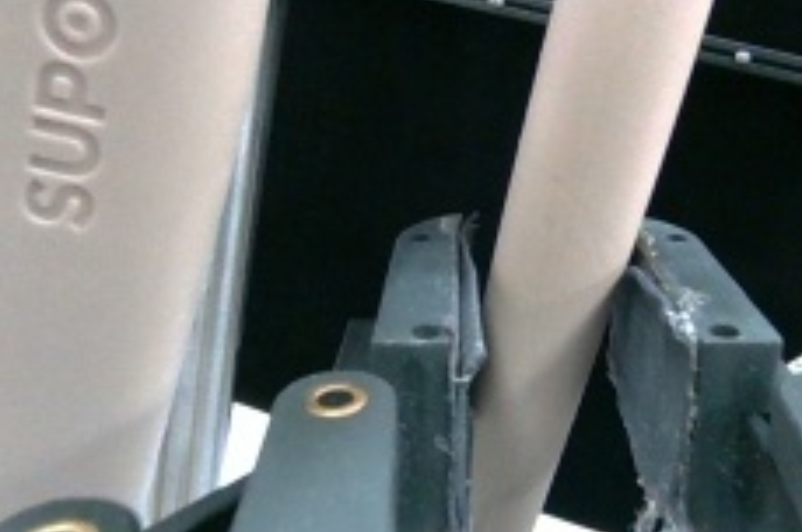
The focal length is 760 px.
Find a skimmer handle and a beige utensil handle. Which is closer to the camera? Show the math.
Skimmer handle: at (579, 155), depth ≈ 8.6 cm
Beige utensil handle: at (89, 155), depth ≈ 5.2 cm
Depths: 5.2 < 8.6
Closer: beige utensil handle
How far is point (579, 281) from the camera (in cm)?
9.3
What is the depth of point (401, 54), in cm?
122.0
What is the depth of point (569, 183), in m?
0.09
